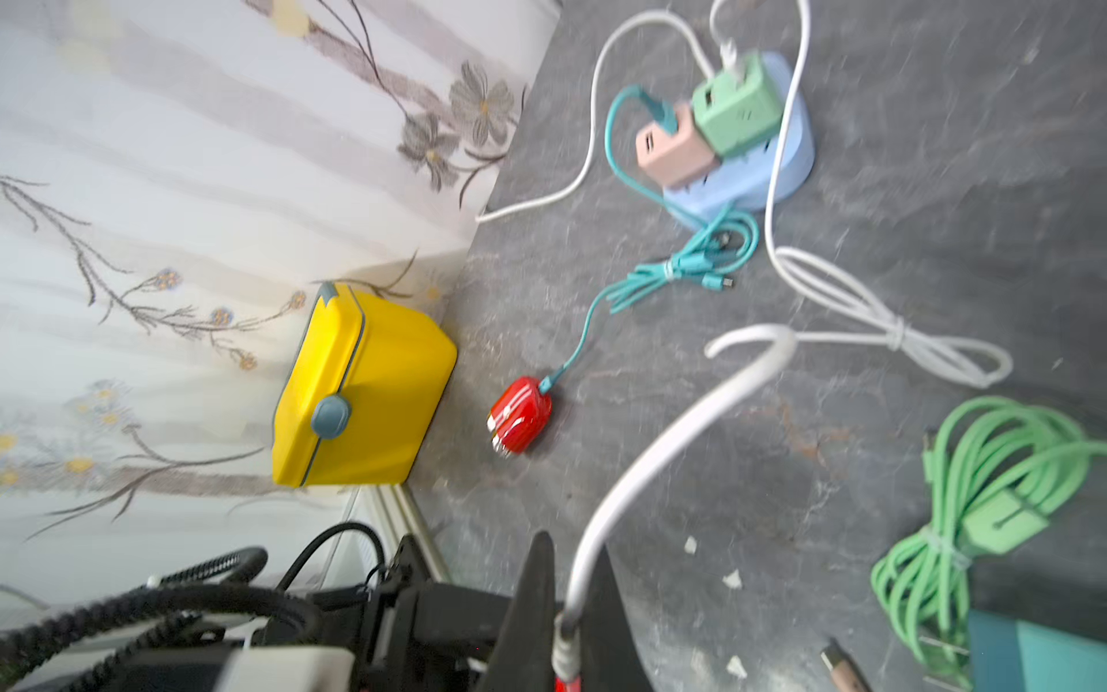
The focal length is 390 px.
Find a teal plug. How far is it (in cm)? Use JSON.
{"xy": [735, 106], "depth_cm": 22.5}
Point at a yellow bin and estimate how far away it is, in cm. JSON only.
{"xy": [378, 356], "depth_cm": 46.3}
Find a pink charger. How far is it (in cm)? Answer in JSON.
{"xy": [678, 157], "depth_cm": 25.4}
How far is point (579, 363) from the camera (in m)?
0.363
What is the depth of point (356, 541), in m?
0.609
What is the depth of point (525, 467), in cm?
38.1
